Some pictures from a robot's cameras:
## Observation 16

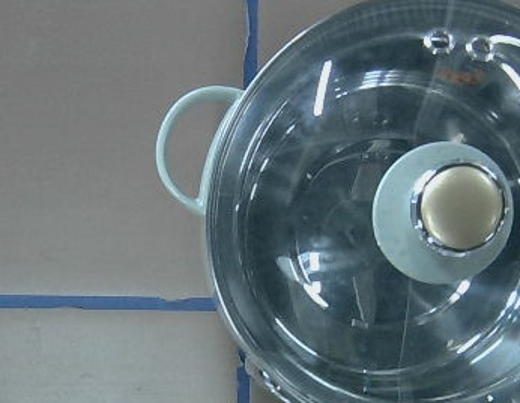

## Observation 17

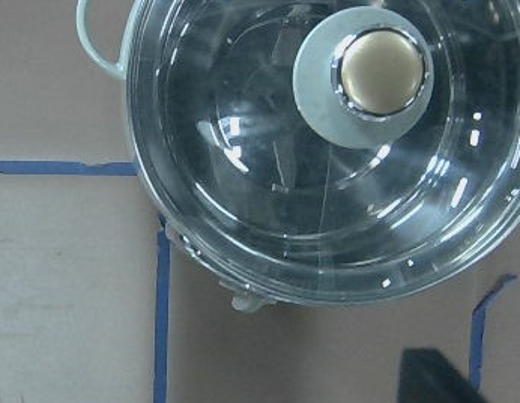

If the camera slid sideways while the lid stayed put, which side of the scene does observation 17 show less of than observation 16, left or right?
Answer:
left
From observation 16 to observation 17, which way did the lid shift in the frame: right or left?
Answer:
left
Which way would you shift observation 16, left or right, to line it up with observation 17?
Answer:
left
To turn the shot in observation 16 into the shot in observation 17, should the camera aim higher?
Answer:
no
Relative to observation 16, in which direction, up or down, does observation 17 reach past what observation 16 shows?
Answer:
down
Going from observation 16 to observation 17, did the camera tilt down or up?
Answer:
down
